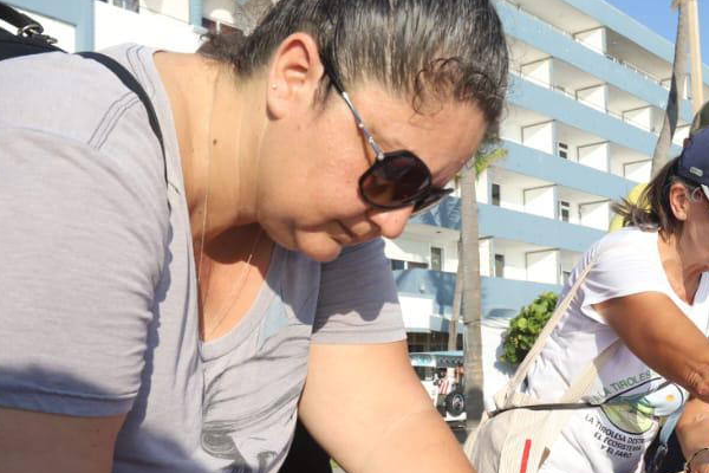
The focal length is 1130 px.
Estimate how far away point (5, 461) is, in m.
0.698
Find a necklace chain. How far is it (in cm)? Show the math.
Location: (203, 232)
Edge pixels: (215, 77), (215, 331)
Apparent size = 331 - 77 = 254 px
Actual size ≈ 22.5 cm
Depth = focal length * actual size / apparent size = 1130 * 22.5 / 254 = 100.1 cm
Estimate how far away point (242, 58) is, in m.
0.977
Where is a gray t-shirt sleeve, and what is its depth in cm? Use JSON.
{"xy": [13, 271], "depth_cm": 70.8}
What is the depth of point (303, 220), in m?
0.969
